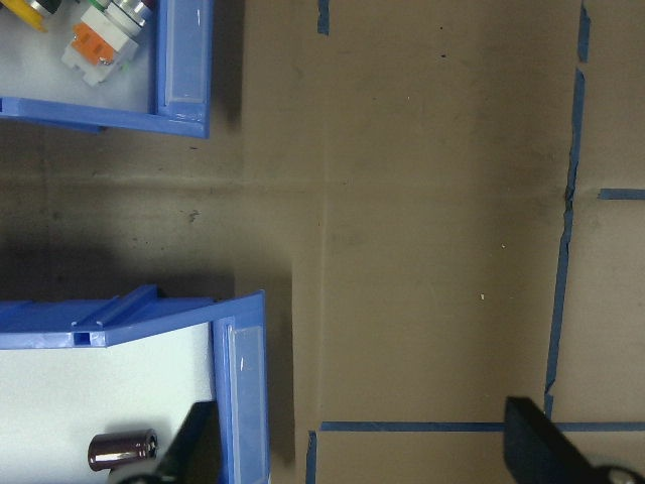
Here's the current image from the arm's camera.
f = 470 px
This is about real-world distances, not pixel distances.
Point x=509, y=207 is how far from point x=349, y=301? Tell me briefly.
Straight line: 17.5 cm.
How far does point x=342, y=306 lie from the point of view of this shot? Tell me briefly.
Its depth is about 44.6 cm.
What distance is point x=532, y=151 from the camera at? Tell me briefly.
That's 43.1 cm.
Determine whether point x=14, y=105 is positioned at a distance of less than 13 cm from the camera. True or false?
false
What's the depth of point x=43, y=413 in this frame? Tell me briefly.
Point x=43, y=413 sits about 42.2 cm away.
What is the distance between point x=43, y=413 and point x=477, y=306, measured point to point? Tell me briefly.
They're about 41.5 cm apart.
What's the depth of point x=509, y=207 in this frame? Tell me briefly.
It's about 43.8 cm away.
